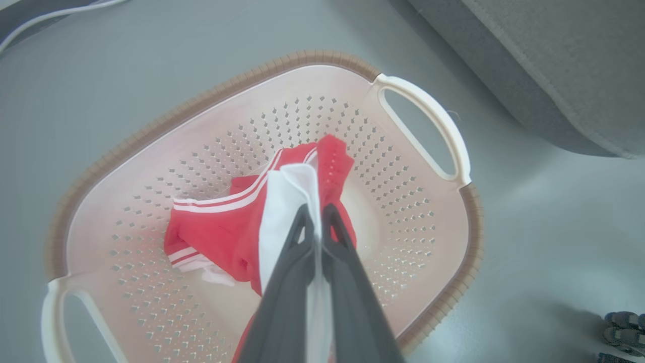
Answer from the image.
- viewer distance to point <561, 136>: 27.5 cm
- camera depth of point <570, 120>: 25.5 cm
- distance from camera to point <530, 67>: 25.2 cm
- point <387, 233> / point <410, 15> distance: 32.3 cm
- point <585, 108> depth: 23.7 cm
